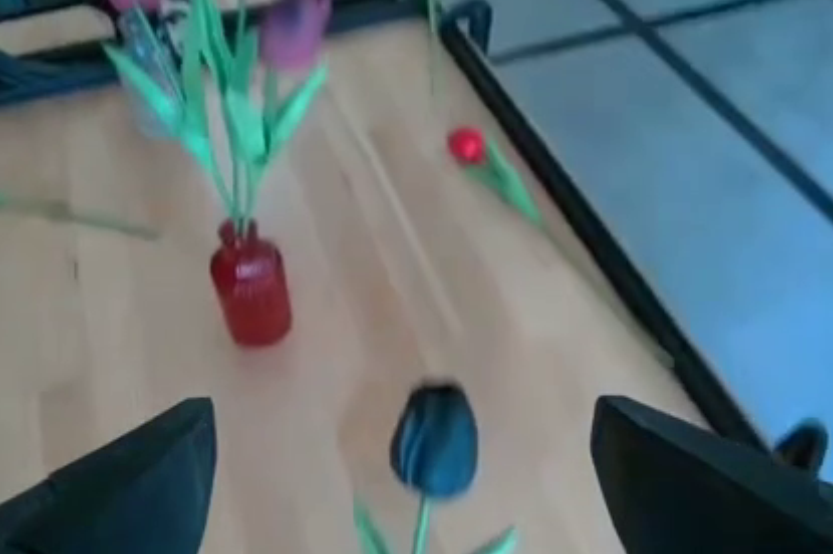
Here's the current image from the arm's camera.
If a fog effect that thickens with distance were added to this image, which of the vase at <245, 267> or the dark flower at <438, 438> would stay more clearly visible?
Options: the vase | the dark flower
the dark flower
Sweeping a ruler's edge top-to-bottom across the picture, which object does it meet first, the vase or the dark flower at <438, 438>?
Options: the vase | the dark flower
the vase
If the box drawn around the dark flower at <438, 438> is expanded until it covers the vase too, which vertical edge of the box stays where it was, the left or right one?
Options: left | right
right
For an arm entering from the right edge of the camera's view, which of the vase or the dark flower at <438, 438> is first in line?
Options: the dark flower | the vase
the dark flower
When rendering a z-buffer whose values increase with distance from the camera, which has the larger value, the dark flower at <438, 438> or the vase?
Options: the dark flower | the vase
the vase
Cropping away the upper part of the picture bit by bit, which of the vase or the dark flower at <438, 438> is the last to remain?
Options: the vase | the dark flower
the dark flower
